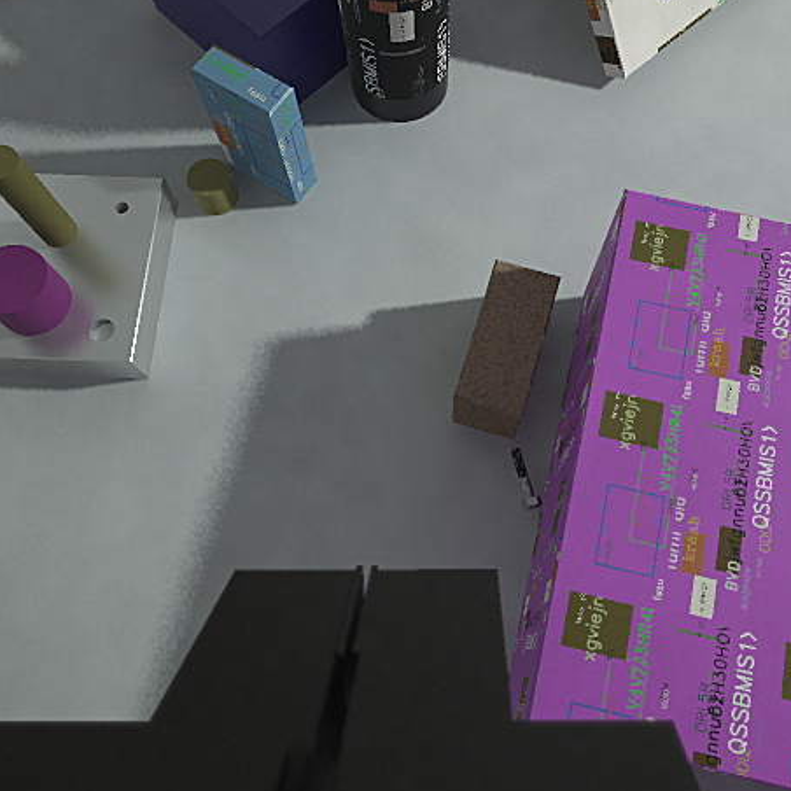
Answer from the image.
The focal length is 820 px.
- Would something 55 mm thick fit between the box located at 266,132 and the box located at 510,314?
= yep
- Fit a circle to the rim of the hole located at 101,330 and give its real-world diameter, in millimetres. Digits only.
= 9
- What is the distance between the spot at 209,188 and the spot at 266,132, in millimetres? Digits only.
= 42
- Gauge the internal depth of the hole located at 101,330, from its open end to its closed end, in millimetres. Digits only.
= 4
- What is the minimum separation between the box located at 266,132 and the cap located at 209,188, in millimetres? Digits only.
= 6
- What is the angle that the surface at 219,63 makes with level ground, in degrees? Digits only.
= 0
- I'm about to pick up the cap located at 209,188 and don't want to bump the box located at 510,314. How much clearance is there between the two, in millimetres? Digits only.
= 111
